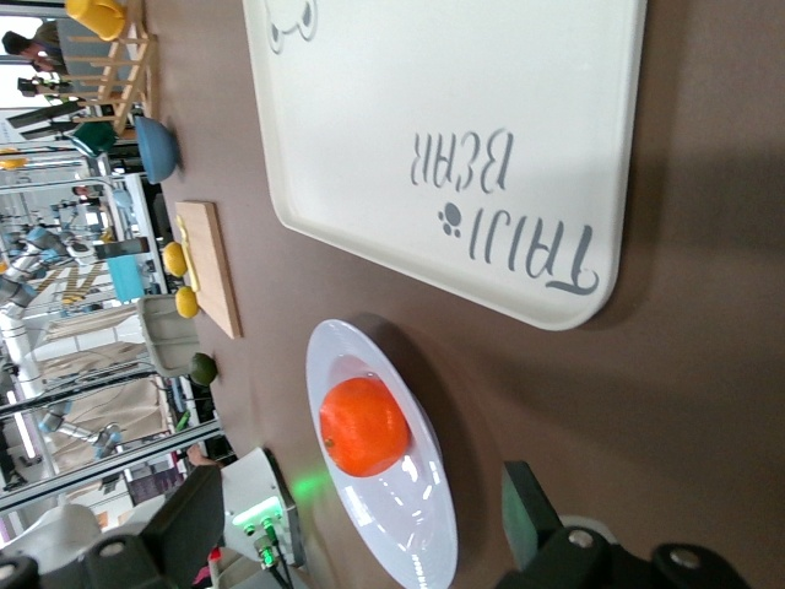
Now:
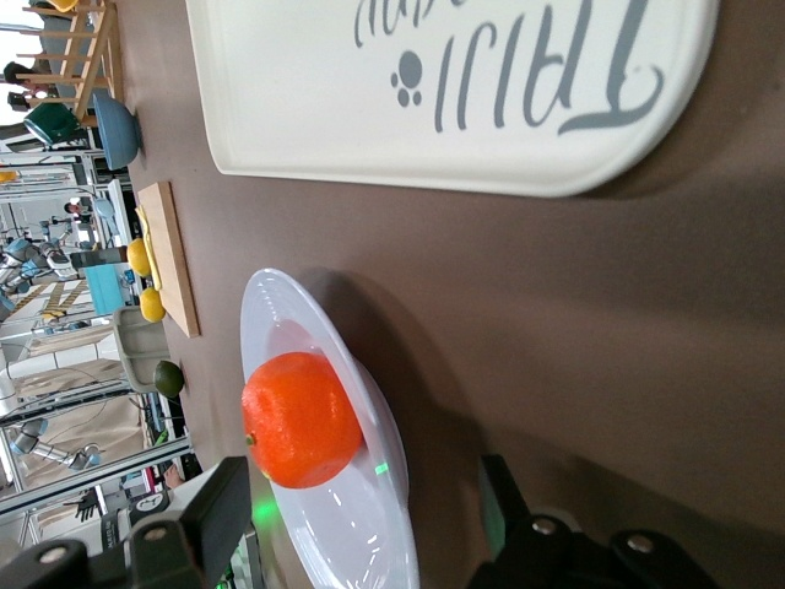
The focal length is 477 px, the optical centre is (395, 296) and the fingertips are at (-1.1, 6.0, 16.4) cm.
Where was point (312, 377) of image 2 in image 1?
[373, 399]
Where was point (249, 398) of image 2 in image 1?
[327, 413]
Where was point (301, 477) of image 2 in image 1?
[365, 470]
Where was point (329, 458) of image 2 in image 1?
[385, 456]
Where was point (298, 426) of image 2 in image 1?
[366, 435]
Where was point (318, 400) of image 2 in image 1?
[378, 416]
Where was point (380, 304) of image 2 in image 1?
[423, 349]
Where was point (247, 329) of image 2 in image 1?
[313, 357]
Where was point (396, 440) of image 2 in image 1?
[437, 445]
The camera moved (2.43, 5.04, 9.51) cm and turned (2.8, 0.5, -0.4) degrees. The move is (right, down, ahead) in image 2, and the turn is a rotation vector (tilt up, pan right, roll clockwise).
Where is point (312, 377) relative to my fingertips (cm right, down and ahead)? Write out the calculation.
Match in image 1: (373, 399)
Lens distortion: small
Without the rotation = (373, 399) rotated by (-2.8, -0.5, 0.4) degrees = (368, 424)
Parallax in x = 368 - 312 = 56 px
Pixels from centre = 368 - 395 = -27 px
Depth = (focal length * move right - pixels from centre * move ahead) / parallax = (477 * 2.43 - (-27) * 9.51) / 56 = (1159.11 - (-256.77)) / 56 = 1415.88 / 56 = 25.3 cm
Right of the camera = (x - centre x) * depth / focal length = (312 - 395) * 25.3 / 477 = -4.4 cm
Down from the camera = (y - centre y) * depth / focal length = (377 - 296) * 25.3 / 477 = 4.3 cm
From the fingertips = (right, down, depth) - fingertips = (-4.4, 4.3, 25.3) - (-1.1, 6.0, 16.4) = (-3.3, -1.7, 8.9) cm
Is that point where the fingertips would close? no
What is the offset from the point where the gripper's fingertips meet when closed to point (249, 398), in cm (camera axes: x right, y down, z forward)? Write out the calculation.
Match in image 1: (327, 413)
Lens distortion: small
Without the rotation = (327, 413) rotated by (-2.8, -0.5, 0.4) degrees = (321, 438)
Parallax in x = 321 - 249 = 72 px
Pixels from centre = 321 - 395 = -74 px
Depth = (focal length * move right - pixels from centre * move ahead) / parallax = (477 * 2.43 - (-74) * 9.51) / 72 = (1159.11 - (-703.74)) / 72 = 1862.85 / 72 = 25.9 cm
Right of the camera = (x - centre x) * depth / focal length = (249 - 395) * 25.9 / 477 = -7.9 cm
Down from the camera = (y - centre y) * depth / focal length = (398 - 296) * 25.9 / 477 = 5.5 cm
From the fingertips = (right, down, depth) - fingertips = (-7.9, 5.5, 25.9) - (-1.1, 6.0, 16.4) = (-6.8, -0.5, 9.5) cm
Is that point where the fingertips would close? no
